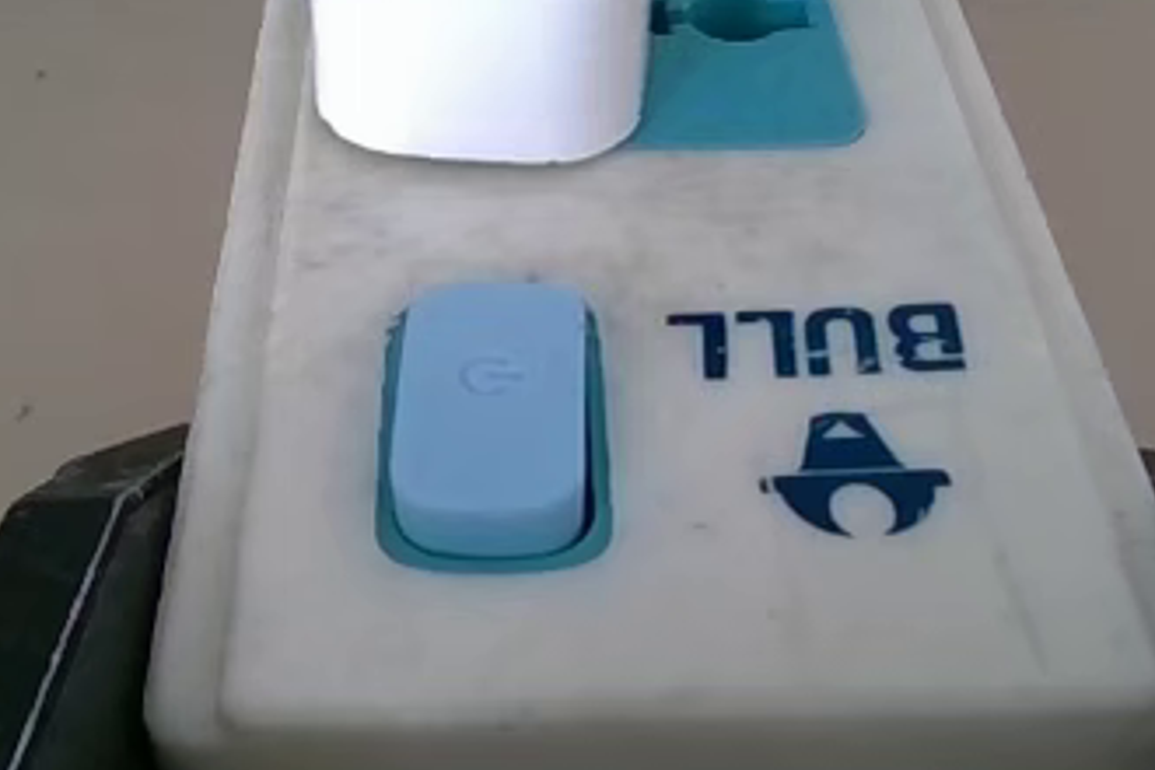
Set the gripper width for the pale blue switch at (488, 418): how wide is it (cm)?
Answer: About 1.2 cm
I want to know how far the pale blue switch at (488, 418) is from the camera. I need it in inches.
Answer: About 3.1 in
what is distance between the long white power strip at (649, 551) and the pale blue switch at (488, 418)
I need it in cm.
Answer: About 1.2 cm
